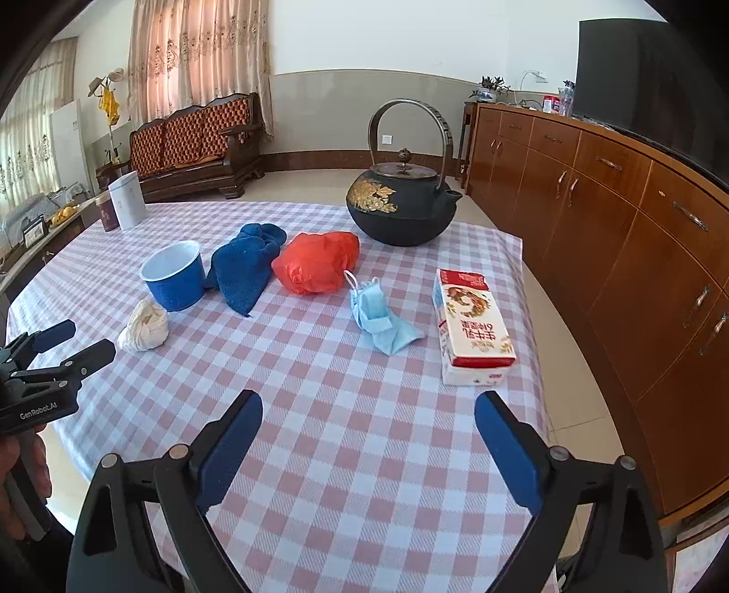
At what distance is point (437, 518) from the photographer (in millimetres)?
132

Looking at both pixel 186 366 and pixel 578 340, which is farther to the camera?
pixel 578 340

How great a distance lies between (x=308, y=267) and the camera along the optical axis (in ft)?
0.795

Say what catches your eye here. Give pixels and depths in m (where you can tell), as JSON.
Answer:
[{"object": "mask", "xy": [381, 319], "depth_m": 0.214}, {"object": "wooden sideboard", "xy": [615, 228]}, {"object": "tissue", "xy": [144, 326], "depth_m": 0.207}, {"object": "black iron teapot", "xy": [403, 208], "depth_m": 0.302}]

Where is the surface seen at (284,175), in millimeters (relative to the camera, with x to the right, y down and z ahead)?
(-752, -1255, 2229)

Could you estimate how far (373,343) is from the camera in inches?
8.89

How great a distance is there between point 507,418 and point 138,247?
1.940 ft

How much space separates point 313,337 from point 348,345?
0.106ft

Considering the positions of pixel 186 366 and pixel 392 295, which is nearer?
pixel 186 366

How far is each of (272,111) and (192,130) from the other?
78.7cm

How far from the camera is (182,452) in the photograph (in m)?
0.062

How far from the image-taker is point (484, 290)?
0.802 ft

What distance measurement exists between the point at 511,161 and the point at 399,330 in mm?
1512

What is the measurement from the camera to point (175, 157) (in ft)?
6.238

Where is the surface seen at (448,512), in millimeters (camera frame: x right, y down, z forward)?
(49, 120, 134)

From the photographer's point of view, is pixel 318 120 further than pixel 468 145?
Yes

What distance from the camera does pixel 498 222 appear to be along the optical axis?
149.0cm

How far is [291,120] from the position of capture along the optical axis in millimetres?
2007
